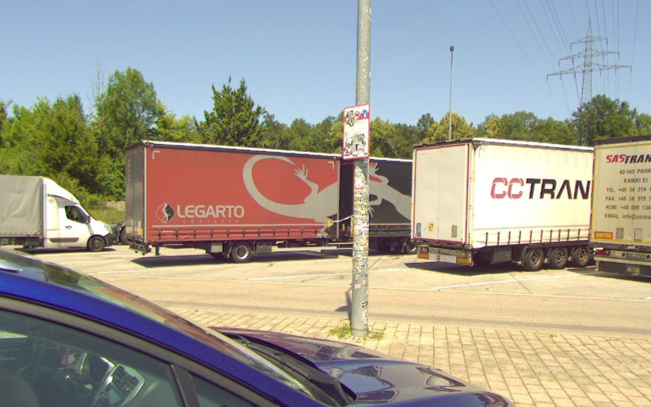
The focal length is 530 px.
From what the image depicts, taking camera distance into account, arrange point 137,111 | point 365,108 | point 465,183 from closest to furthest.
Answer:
point 365,108
point 465,183
point 137,111

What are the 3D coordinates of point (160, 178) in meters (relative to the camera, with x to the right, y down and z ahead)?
(-5.49, -0.79, 17.29)

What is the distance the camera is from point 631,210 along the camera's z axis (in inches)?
626

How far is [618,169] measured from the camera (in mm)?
16208

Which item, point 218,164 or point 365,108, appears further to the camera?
point 218,164

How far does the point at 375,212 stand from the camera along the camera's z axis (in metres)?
22.5

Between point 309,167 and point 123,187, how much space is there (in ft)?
22.7

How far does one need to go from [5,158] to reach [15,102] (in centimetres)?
878

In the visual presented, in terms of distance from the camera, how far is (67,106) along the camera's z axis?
138 feet

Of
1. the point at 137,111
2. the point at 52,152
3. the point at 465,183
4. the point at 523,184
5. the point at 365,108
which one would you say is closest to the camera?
the point at 365,108

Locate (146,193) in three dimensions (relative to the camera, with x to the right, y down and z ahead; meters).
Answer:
(-5.88, -0.31, 17.03)

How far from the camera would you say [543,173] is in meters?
18.1

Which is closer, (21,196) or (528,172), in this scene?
(528,172)

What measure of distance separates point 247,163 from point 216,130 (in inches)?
1007

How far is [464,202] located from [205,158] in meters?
8.66

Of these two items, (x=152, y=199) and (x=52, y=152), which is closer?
(x=152, y=199)

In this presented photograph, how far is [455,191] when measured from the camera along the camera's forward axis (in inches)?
651

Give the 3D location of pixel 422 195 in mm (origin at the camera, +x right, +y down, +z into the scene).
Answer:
(3135, -245, 17713)

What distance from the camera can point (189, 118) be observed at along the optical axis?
45802 millimetres

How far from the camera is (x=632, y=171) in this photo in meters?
15.9

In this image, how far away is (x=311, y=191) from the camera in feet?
67.7

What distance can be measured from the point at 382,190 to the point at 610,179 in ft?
28.5

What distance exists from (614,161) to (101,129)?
36.3 meters
